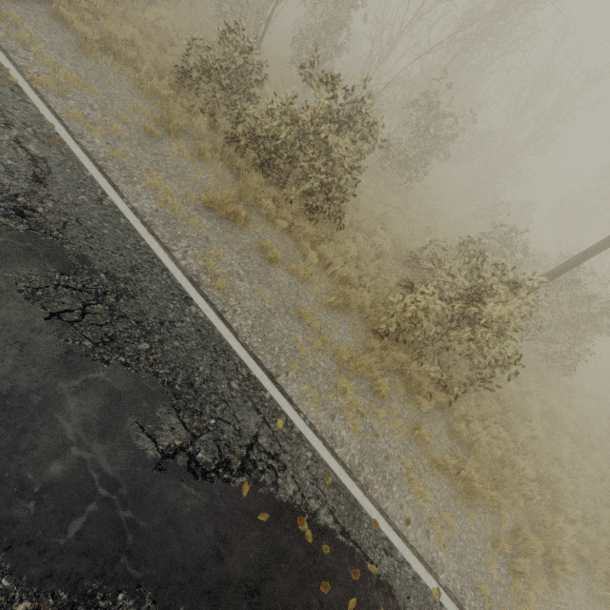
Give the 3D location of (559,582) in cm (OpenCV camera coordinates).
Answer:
(502, 547, 600)

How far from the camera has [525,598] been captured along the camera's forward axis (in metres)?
5.54

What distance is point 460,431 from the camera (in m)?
6.99

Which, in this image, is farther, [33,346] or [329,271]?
[329,271]

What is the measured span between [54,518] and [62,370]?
1.48 meters

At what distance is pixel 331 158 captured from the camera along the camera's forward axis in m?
8.20

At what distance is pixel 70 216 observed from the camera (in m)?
4.68

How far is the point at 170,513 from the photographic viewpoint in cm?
330

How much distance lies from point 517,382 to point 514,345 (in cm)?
525

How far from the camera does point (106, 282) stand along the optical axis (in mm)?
4398

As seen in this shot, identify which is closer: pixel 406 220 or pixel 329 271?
pixel 329 271

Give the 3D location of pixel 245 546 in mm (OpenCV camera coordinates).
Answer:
(-687, 2785, 3516)

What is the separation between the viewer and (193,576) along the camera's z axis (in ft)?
10.2

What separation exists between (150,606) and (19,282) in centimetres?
384

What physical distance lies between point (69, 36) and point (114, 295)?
8.06m

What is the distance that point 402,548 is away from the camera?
4.64 m

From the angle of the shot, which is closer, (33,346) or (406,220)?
(33,346)

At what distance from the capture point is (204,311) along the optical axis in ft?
16.7

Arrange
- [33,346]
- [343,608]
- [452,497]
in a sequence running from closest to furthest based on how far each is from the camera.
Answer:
1. [33,346]
2. [343,608]
3. [452,497]

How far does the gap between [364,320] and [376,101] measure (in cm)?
1310

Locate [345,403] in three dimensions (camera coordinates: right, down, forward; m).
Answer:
(0.78, 1.89, 5.85)

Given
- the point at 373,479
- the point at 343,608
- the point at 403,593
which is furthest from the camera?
the point at 373,479
